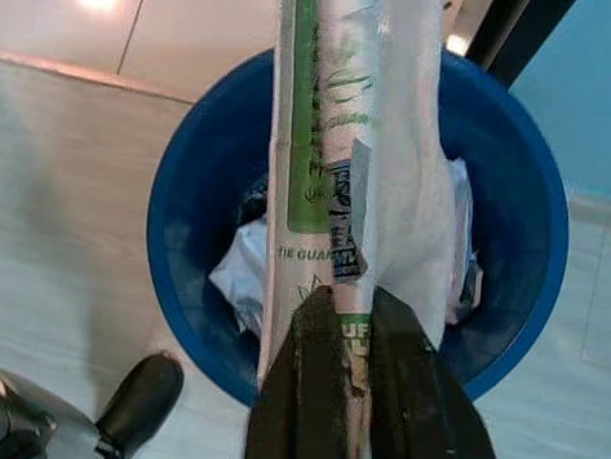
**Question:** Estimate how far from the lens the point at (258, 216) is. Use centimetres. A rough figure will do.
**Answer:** About 53cm from the camera.

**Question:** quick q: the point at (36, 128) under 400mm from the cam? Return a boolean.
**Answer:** False

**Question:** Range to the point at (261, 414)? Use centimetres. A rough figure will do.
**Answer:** Somewhere near 7cm.

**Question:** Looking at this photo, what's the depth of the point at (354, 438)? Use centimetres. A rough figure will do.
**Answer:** Estimated at 8cm.

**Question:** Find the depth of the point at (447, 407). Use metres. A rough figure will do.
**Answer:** About 0.07m from the camera.

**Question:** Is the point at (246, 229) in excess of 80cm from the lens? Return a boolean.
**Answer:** False

